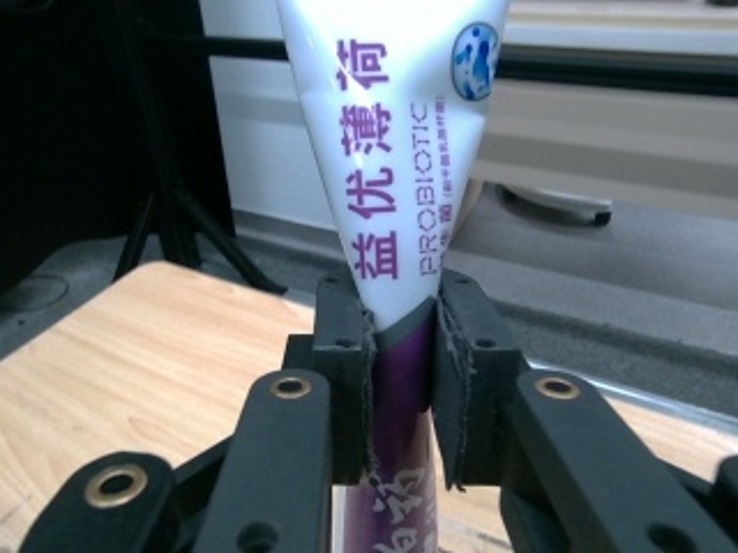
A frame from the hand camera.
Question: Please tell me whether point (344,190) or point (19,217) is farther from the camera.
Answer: point (19,217)

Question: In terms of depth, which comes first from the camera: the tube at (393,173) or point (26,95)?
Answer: tube at (393,173)

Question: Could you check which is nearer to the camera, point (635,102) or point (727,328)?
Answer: point (635,102)

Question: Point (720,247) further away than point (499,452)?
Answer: yes

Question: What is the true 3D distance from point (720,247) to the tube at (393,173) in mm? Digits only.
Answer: 1885

